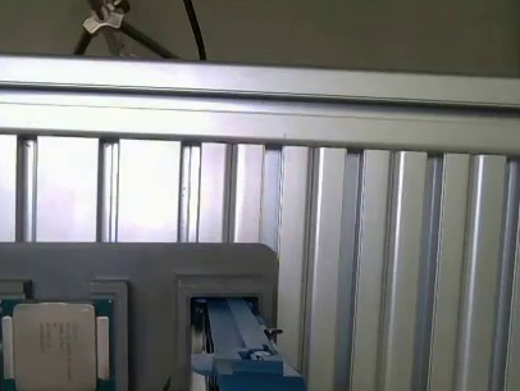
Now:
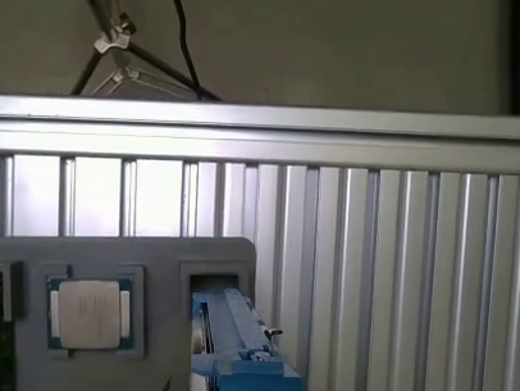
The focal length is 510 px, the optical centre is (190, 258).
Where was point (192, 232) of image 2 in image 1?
[193, 237]
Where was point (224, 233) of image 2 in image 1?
[236, 238]
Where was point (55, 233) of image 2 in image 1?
[12, 239]
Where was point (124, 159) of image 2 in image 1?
[103, 139]
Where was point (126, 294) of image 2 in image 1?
[104, 320]
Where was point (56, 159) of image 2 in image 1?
[13, 139]
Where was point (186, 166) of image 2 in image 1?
[185, 148]
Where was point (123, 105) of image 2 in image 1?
[100, 67]
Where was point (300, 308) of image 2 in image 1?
[335, 336]
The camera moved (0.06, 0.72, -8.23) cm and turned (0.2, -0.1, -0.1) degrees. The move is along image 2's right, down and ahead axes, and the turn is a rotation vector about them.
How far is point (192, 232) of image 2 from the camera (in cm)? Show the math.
In image 1: (193, 237)
Lens distortion: small
Corrected for the turn = (193, 237) rotated by (-0.2, 0.1, 0.1) degrees = (194, 239)
Parallax in y = 239 − 232 = 7 px, too small to triangulate
Depth ≈ 33.2 cm
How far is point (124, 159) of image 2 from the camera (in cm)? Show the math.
In image 1: (103, 139)
Lens distortion: small
Corrected for the turn = (103, 139) rotated by (-0.2, 0.1, 0.1) degrees = (104, 141)
Parallax in x = 104 − 124 = -20 px
Pixels from centre = 104 − 190 = -86 px
Depth = (focal length × move right − pixels from centre × move ahead) / parallax = (510 × 0.06 − (-86) × (-8.23)) / (-20) = (30.6 − 707.78) / (-20) = -677.18 / (-20) = 33.9 cm
